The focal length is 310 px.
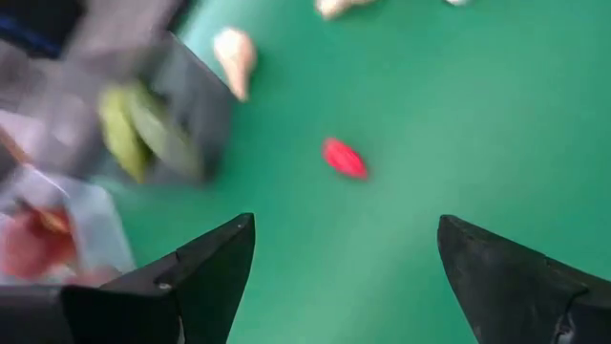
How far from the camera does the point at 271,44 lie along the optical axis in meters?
0.342

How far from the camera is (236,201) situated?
31.7 cm

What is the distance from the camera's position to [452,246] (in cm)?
9.6

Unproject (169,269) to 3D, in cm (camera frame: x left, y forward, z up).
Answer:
(3.1, 6.8, -2.1)

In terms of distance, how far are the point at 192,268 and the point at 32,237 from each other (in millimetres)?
403

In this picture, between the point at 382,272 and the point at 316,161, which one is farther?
the point at 316,161

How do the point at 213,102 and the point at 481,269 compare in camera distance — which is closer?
the point at 481,269

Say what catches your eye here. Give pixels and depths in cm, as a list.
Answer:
- small red fruit (345, 157): 25.8 cm

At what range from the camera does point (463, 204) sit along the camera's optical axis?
0.768 feet

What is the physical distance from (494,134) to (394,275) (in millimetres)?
133

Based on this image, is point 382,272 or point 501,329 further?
point 382,272

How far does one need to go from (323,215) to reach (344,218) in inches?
0.78

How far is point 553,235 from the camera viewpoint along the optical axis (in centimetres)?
20.8

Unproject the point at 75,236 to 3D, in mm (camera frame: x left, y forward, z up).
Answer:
(261, 344, -69)

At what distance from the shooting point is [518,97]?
234 mm

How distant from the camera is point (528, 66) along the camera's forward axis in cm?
23.6

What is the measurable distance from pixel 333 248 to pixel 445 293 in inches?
3.62

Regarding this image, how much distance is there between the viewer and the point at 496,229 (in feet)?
0.728
